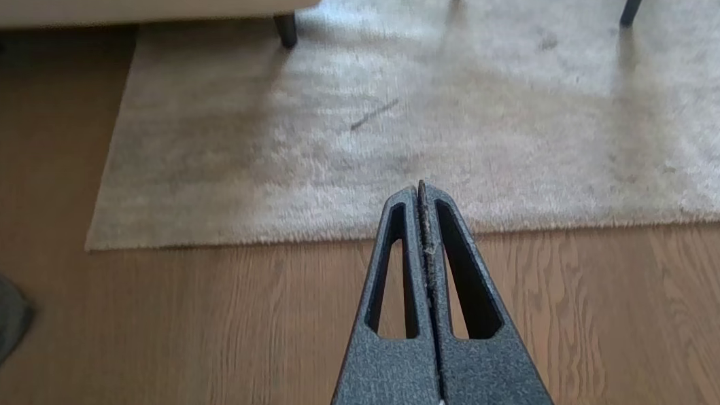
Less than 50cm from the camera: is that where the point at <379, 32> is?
no
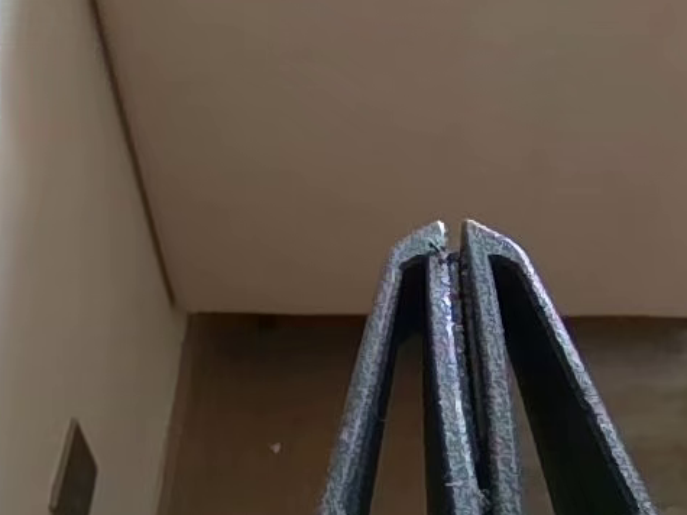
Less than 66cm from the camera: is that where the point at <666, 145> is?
no
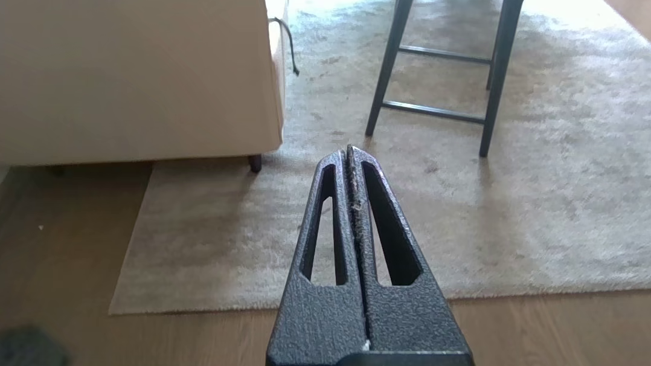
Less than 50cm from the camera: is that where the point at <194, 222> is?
no
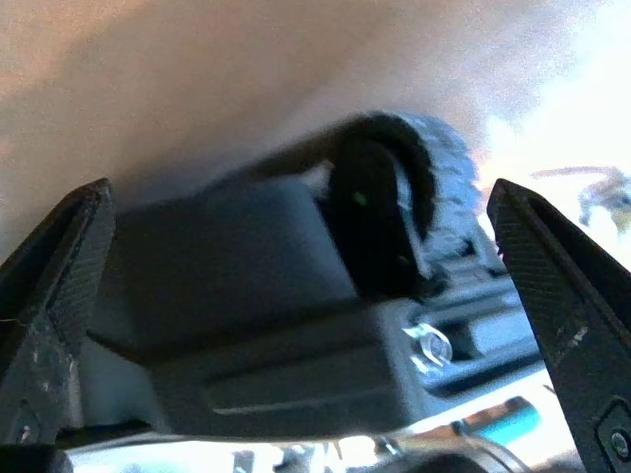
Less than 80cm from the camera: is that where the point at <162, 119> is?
yes
